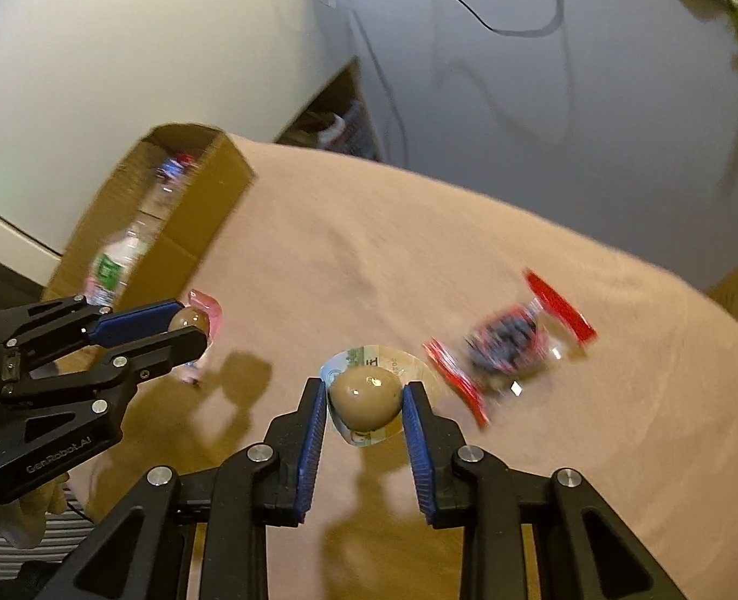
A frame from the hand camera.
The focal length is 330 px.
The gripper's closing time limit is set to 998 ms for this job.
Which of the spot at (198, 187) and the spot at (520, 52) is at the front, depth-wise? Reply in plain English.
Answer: I'd say the spot at (198, 187).
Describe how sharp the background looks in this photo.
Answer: Somewhat blurry.
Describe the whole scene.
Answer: Two black grippers with blue pads work over a surface with a tan covering, and each is at a round brownish item. A clear package with red ends and dark contents lies to the right, and an open cardboard box with packaged items stands at the upper left. Behind the surface is a plain pale wall with a cable against it.
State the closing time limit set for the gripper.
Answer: The gripper's closing time limit is 998 ms.
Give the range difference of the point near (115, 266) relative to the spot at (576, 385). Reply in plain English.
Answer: That's about 7.6 centimetres.
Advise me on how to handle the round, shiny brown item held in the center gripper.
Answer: Hold it with a light, even grip from both sides so it is not crushed or dropped.
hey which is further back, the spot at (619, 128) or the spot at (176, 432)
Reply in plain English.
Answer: That would be the spot at (619, 128).
